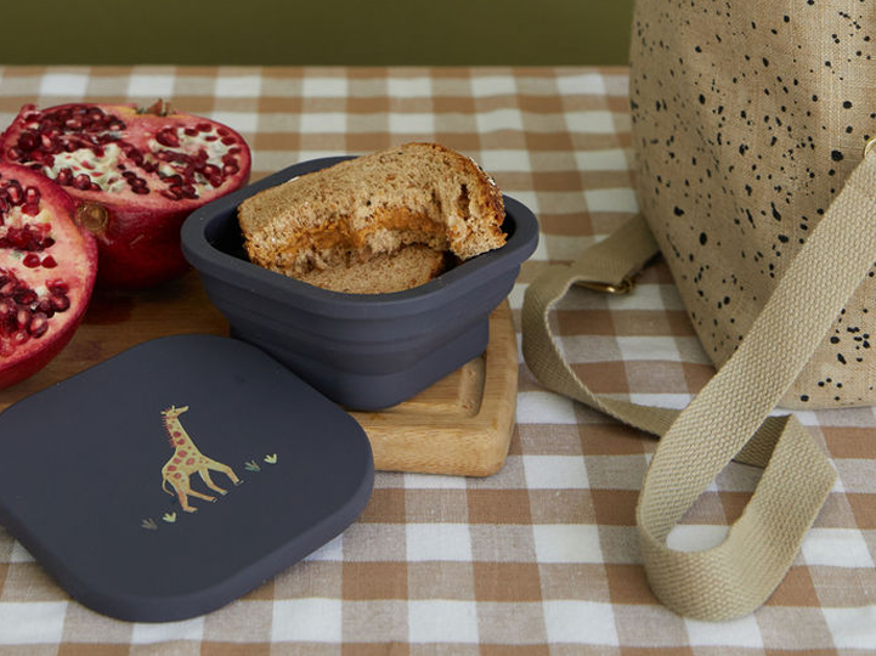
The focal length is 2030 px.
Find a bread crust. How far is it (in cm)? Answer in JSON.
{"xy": [374, 211], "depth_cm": 84.7}
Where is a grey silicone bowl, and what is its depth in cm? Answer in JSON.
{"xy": [354, 322], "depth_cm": 80.3}
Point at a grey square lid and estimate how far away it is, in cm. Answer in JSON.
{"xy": [174, 476], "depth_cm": 79.1}
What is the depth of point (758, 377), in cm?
82.9
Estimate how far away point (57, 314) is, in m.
0.846
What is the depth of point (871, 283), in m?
0.851
